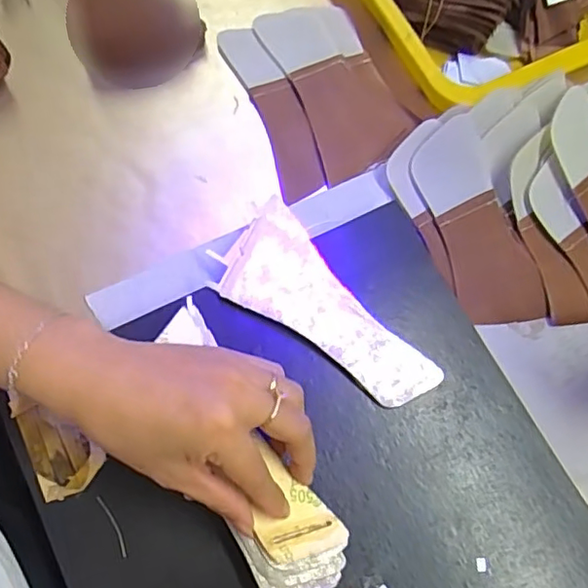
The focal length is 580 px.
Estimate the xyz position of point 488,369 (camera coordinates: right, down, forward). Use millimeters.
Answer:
(132, 52, 391)

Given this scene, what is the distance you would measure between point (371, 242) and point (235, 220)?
0.105m

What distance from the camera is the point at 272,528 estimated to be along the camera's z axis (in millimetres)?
316

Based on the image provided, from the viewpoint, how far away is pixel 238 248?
40.6 cm

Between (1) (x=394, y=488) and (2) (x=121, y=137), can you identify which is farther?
(2) (x=121, y=137)

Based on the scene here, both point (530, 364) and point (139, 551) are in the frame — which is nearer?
point (139, 551)

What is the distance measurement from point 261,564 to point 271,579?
0.033 ft

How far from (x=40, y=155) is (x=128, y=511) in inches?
10.96

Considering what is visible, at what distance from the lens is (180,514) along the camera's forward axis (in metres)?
0.353

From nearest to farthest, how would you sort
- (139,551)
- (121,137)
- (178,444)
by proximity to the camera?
(178,444) < (139,551) < (121,137)

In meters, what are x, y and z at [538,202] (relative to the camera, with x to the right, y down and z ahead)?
(0.182, -0.068, 0.439)

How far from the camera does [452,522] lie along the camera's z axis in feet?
1.162

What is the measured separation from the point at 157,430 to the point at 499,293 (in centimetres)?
27.4

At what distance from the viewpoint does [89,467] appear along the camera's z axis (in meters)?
0.356

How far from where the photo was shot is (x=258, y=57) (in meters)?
0.486

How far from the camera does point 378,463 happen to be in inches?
14.35

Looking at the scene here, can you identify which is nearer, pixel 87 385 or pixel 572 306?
pixel 87 385

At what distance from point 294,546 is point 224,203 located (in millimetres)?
253

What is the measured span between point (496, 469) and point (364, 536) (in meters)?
0.095

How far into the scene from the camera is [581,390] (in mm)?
410

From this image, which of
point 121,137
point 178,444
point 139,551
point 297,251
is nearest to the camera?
point 178,444

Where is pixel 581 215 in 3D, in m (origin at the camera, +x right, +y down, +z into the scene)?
(0.214, -0.058, 0.438)

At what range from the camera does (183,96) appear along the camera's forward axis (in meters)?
0.478
